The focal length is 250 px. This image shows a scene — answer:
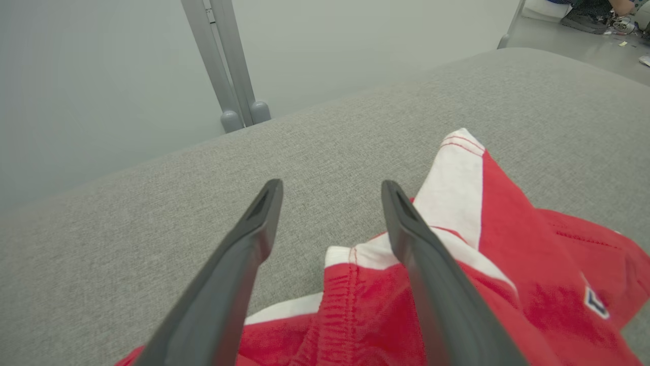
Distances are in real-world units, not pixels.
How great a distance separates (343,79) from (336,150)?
46.4 cm

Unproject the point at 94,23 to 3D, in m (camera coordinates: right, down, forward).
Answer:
(-0.343, -0.227, 0.351)

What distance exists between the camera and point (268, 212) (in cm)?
8.5

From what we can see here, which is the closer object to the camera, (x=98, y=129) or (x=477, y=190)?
(x=477, y=190)

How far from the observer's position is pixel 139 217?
189mm

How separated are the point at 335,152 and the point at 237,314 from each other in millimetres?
180

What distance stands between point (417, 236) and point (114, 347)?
0.546ft

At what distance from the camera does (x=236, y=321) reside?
0.208ft

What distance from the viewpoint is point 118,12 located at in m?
0.358

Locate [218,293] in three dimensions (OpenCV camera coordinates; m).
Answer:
(-0.026, 0.029, 0.061)

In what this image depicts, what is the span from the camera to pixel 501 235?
12.7 centimetres

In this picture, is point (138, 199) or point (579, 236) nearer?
point (579, 236)

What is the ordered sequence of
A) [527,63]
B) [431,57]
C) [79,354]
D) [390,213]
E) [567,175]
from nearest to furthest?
[390,213]
[79,354]
[567,175]
[527,63]
[431,57]

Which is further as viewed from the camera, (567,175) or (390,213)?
(567,175)

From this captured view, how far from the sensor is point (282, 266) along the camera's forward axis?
0.155m

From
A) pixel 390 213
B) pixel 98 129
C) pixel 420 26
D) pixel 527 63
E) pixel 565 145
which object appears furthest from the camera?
pixel 420 26

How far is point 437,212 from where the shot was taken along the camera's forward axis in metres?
0.137

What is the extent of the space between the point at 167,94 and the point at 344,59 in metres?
0.395

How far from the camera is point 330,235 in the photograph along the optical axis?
16.9 cm

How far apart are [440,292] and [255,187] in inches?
6.62

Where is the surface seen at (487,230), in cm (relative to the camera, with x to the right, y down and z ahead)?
(8.5, 2.9, 12.7)

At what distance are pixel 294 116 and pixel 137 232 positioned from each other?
0.631ft

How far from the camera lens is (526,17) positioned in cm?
189.3
